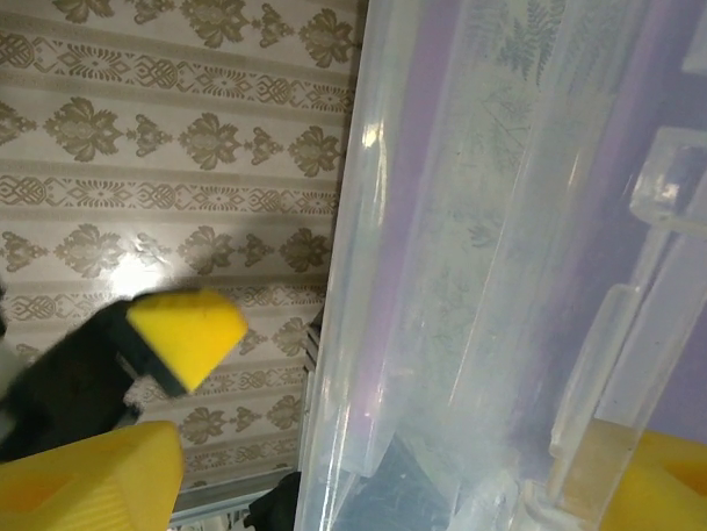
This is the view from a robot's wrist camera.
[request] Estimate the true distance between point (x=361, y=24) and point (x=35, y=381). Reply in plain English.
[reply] distance from point (x=361, y=24) to point (x=35, y=381) is roughly 54.6 centimetres
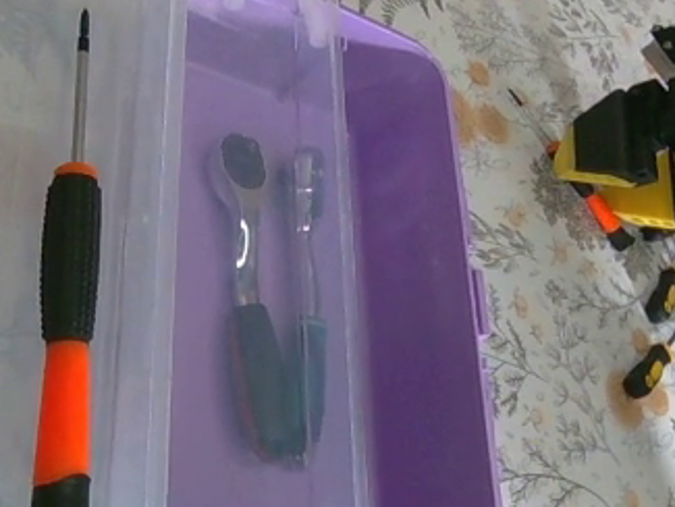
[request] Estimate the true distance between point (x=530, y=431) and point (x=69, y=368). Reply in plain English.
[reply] distance from point (x=530, y=431) to point (x=69, y=368) is roughly 33.6 centimetres
